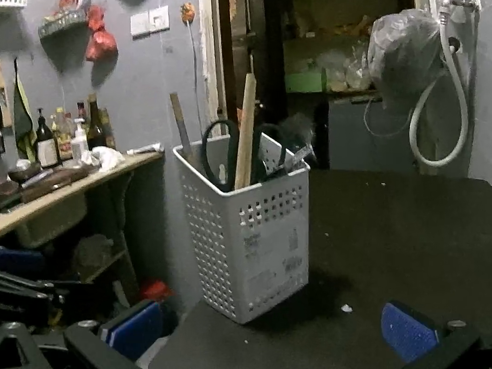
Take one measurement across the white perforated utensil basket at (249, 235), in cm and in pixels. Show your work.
Real size ~ 12.3 cm
Opposite edges: (191, 234), (307, 236)
Size in pixels = sqrt((307 - 191)**2 + (236 - 234)**2) = 116 px
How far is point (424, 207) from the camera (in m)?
0.624
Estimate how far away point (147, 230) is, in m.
1.431
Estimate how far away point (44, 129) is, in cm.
120.0
